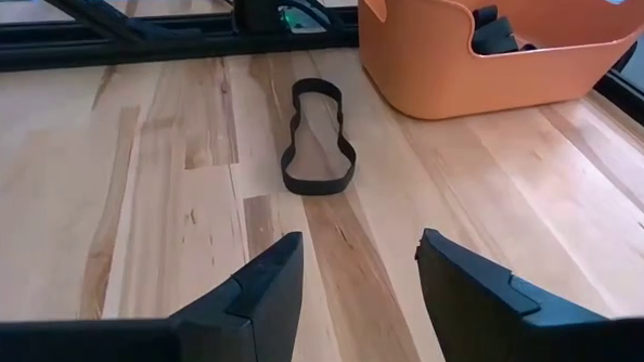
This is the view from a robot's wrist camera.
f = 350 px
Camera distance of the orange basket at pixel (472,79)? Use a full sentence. From where the picture was taken, the orange basket at pixel (472,79) is about 0.303 meters away.
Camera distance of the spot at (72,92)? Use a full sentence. From where the picture was taken, the spot at (72,92) is about 0.357 meters away.
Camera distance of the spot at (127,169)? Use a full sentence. From where the picture was taken, the spot at (127,169) is about 0.288 meters away.
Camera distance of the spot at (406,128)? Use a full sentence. From where the picture was taken, the spot at (406,128) is about 0.336 meters away.
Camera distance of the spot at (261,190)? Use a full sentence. From where the picture was taken, the spot at (261,190) is about 0.278 meters away.
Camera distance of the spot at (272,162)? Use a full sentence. From where the picture was taken, the spot at (272,162) is about 0.299 meters away.
